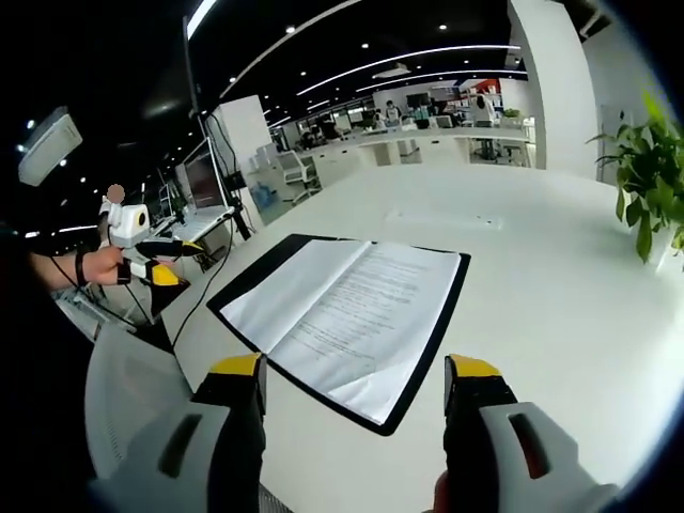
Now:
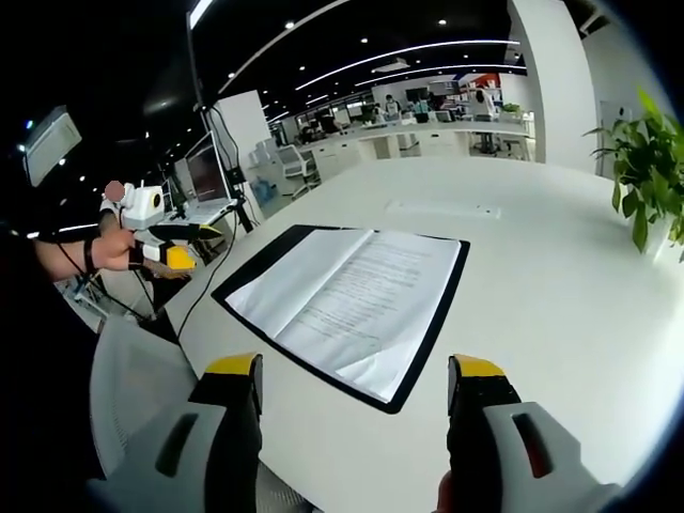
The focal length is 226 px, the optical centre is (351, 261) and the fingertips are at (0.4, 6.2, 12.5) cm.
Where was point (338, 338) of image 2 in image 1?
[331, 356]
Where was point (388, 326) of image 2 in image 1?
[384, 345]
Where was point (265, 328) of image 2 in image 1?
[259, 343]
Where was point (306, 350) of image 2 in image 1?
[299, 367]
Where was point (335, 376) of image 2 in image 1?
[328, 396]
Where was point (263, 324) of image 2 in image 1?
[256, 338]
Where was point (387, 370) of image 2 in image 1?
[381, 391]
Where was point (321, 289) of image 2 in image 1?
[316, 303]
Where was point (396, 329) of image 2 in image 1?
[391, 349]
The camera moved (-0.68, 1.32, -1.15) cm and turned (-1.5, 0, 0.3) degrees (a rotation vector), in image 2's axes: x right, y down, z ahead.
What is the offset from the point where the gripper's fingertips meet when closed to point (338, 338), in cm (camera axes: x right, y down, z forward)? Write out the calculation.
In image 1: (331, 356)
Lens distortion: too large to triangulate
Estimated depth: about 27.6 cm
Right of the camera: about -1.6 cm
Down from the camera: about 9.8 cm
From the fingertips = (right, down, depth) - fingertips = (-1.6, 9.8, 27.6) - (0.4, 6.2, 12.5) = (-2.0, 3.6, 15.1) cm
Is that point where the fingertips would close? no
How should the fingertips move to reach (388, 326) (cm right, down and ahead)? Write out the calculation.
In image 1: (384, 345)
Lens distortion: too large to triangulate
Estimated depth: about 27.1 cm
Right of the camera: about 4.7 cm
Down from the camera: about 8.1 cm
From the fingertips = (right, down, depth) - fingertips = (4.7, 8.1, 27.1) - (0.4, 6.2, 12.5) = (4.3, 1.9, 14.6) cm
Is that point where the fingertips would close? no
